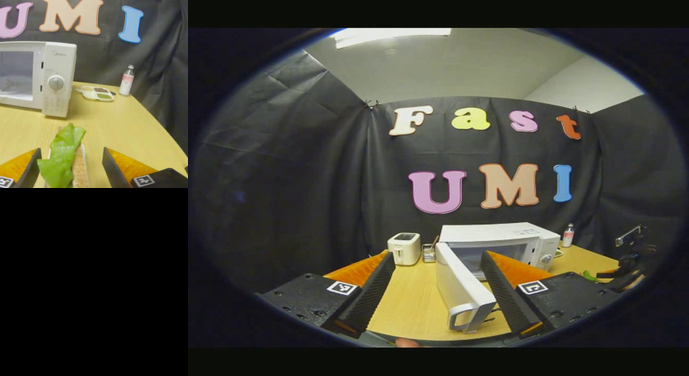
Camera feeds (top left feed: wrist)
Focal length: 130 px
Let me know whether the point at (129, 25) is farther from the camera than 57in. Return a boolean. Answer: False
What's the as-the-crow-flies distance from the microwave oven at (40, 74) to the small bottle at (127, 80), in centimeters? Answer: About 50.7cm.
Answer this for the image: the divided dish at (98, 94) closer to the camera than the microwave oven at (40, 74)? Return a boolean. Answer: False
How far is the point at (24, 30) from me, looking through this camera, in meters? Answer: About 0.573m.
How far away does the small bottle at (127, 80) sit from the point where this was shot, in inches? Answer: About 27.7in.
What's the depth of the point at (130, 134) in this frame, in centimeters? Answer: About 40.0cm.
